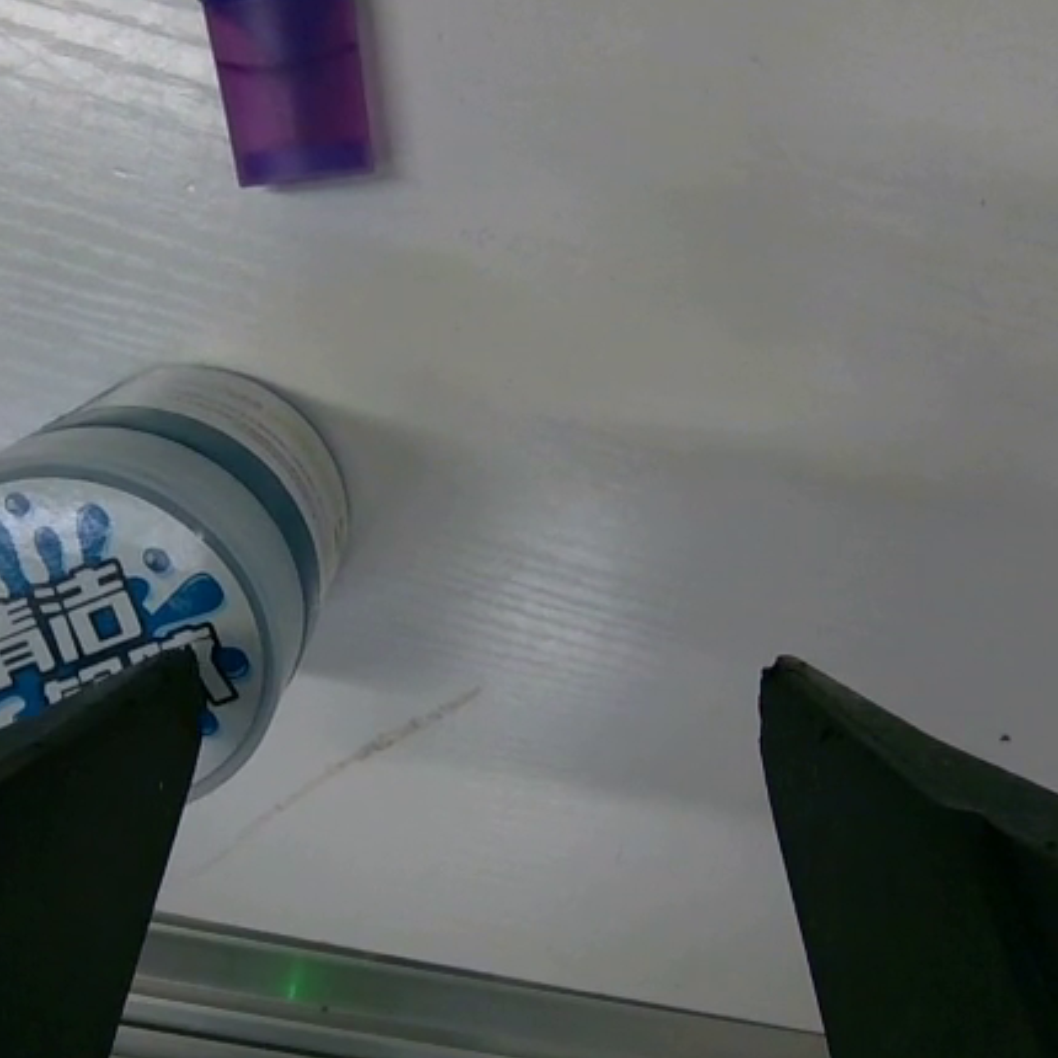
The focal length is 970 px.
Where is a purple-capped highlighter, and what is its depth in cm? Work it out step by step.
Position in the image: (281, 23)
Endpoints: (219, 78), (361, 61)
Apparent span = √((361 − 219)² + (78 − 61)²) = 143 px
True span ≈ 2.6 cm
Depth = focal length × true span / apparent span = 970 × 2.6 / 143 = 17.6 cm
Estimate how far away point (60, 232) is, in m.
0.194
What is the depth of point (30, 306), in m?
0.199
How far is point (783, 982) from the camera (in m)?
0.270
